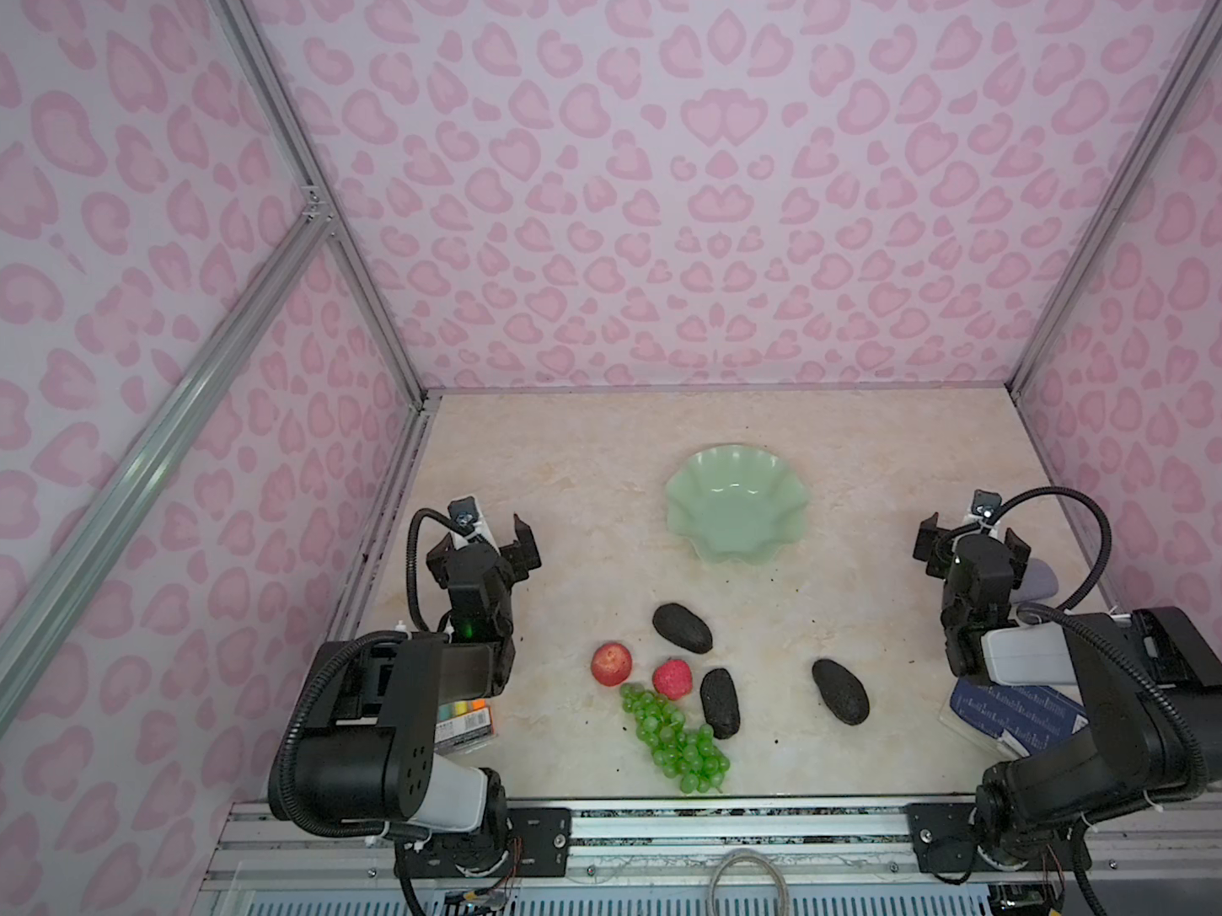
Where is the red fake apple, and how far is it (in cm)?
(611, 663), 84.6 cm
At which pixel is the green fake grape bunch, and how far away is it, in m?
(692, 757), 0.760 m
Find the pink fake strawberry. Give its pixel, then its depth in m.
(672, 679), 0.830 m
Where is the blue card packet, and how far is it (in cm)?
(1022, 718), 82.1 cm
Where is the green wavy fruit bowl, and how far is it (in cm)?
(731, 501), 105.5 cm
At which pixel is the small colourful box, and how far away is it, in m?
(466, 721), 0.829 m
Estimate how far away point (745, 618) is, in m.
0.94
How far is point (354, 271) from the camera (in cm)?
103.1
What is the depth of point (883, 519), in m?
1.05
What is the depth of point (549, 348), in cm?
119.7
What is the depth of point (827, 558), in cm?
100.3
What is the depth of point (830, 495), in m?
1.07
